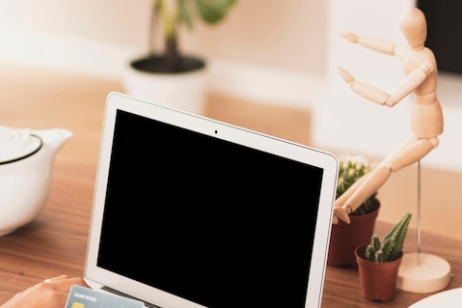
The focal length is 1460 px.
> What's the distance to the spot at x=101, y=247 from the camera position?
The camera is 1.7 m from the spot at x=101, y=247.
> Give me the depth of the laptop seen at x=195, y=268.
1.6 m, roughly.
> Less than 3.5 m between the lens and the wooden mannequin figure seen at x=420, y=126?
Yes.
